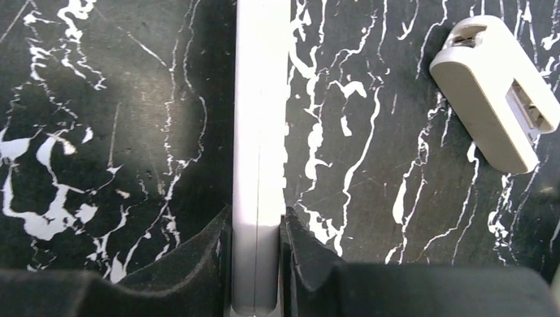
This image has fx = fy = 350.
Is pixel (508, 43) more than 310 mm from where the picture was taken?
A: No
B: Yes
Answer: A
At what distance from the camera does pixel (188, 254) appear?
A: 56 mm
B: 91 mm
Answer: B
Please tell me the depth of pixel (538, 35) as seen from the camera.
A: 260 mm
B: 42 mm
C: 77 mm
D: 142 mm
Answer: A
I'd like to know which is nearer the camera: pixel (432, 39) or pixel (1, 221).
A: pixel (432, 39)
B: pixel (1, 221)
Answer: B
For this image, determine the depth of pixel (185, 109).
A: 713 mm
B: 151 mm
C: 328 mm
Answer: B
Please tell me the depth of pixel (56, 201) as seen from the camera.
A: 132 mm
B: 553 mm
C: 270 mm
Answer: A
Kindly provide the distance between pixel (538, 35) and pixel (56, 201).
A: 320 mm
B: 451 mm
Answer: A
